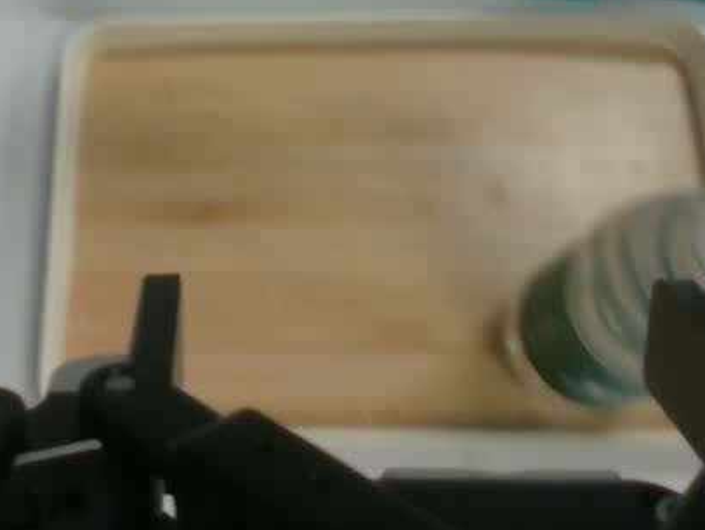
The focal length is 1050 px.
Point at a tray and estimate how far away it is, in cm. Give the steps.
Position in the image: (337, 205)
Endpoints: (382, 424), (390, 23)
Size in pixels = sqrt((390 - 382)^2 + (424 - 23)^2) = 401 px
Real size: about 18.8 cm
Distance = focal length * real size / size in pixels = 1050 * 18.8 / 401 = 49.2 cm
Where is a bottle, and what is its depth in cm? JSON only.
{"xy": [624, 301], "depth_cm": 35.1}
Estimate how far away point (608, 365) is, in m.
0.38
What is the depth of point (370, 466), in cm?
44.2
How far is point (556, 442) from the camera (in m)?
0.44
